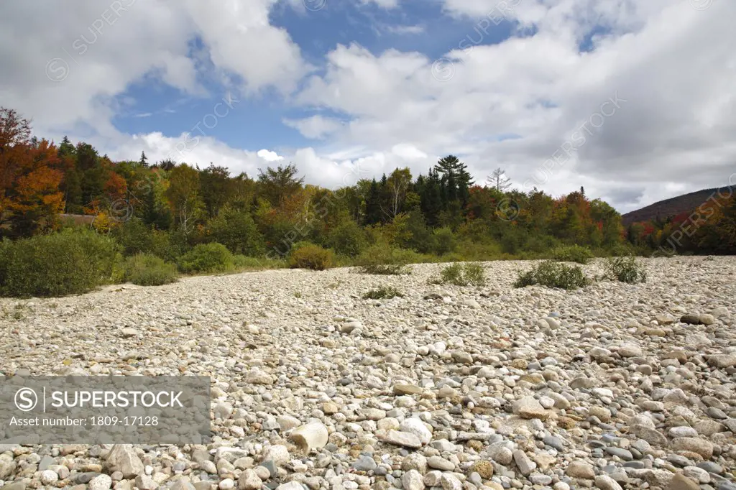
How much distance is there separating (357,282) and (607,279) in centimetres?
595

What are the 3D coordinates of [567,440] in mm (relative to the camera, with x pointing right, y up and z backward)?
(1294, -1266, -2770)

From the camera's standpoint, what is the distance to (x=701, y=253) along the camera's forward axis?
20.6m

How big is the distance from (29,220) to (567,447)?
20.7m

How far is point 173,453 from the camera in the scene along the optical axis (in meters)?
2.58

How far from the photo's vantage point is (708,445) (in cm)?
254

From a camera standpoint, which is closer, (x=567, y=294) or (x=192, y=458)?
(x=192, y=458)

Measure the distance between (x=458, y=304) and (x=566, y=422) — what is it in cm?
425

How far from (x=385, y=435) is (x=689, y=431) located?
1.94 m

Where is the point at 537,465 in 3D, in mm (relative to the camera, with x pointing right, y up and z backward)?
(977, -1272, -2465)

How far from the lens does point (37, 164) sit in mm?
17281

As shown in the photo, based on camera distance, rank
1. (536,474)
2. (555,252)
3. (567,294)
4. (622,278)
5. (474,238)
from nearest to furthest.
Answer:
1. (536,474)
2. (567,294)
3. (622,278)
4. (555,252)
5. (474,238)

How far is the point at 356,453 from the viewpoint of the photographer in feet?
8.68

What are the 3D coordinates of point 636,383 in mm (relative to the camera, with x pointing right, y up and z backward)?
(2282, -1176, -3629)

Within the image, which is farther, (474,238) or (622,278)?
(474,238)

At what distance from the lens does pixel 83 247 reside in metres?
10.6

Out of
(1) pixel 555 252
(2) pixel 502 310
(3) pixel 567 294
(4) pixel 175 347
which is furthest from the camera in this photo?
(1) pixel 555 252

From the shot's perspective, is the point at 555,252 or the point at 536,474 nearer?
the point at 536,474

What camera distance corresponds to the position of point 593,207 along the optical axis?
36.8m

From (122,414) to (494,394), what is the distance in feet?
9.29

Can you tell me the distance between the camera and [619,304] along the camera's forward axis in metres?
7.03

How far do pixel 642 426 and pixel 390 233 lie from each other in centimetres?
2135

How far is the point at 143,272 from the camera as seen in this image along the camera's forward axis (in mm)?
11711
